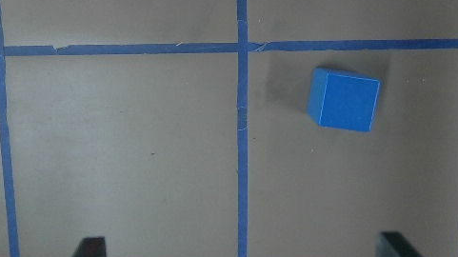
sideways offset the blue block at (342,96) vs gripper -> Around 4.3 inches right.
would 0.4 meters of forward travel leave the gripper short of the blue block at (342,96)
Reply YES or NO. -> NO
